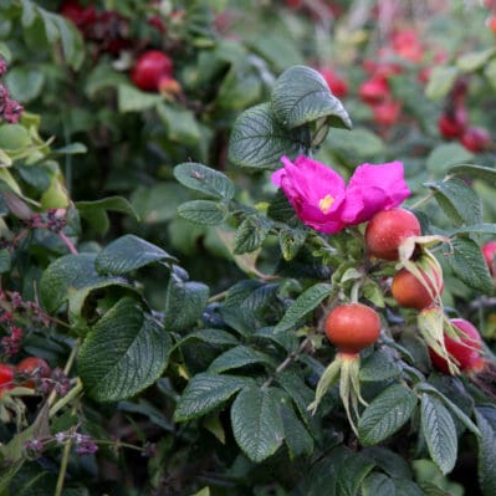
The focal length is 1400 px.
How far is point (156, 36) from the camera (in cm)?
93.3
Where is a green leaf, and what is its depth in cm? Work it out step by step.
Location: (123, 353)
Edge pixels: (95, 399), (147, 315)
Span in pixels = sqrt((147 - 95)^2 + (399 - 315)^2) = 99 px
Physical span ≈ 4.3 cm
Distance from the camera = focal length * physical span / span in pixels = 1400 * 4.3 / 99 = 60.8 cm
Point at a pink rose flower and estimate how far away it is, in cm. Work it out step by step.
Location: (336, 197)
Edge pixels: (271, 180), (410, 193)
Span in pixels = sqrt((410 - 271)^2 + (193 - 180)^2) = 140 px
Physical span ≈ 5.9 cm
Distance from the camera = focal length * physical span / span in pixels = 1400 * 5.9 / 140 = 59.0 cm
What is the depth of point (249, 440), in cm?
56.9
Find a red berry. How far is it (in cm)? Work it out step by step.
Location: (352, 327)
Edge pixels: (326, 332), (379, 322)
Span in pixels = sqrt((379 - 326)^2 + (332 - 322)^2) = 54 px
Physical span ≈ 2.2 cm
Distance from the camera = focal length * physical span / span in pixels = 1400 * 2.2 / 54 = 57.0 cm
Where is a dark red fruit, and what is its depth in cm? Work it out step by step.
Location: (390, 233)
Edge pixels: (367, 250), (413, 214)
Span in pixels = sqrt((413 - 367)^2 + (250 - 214)^2) = 58 px
Physical span ≈ 2.4 cm
Distance from the camera = focal length * physical span / span in pixels = 1400 * 2.4 / 58 = 57.9 cm
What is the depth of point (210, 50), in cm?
93.3
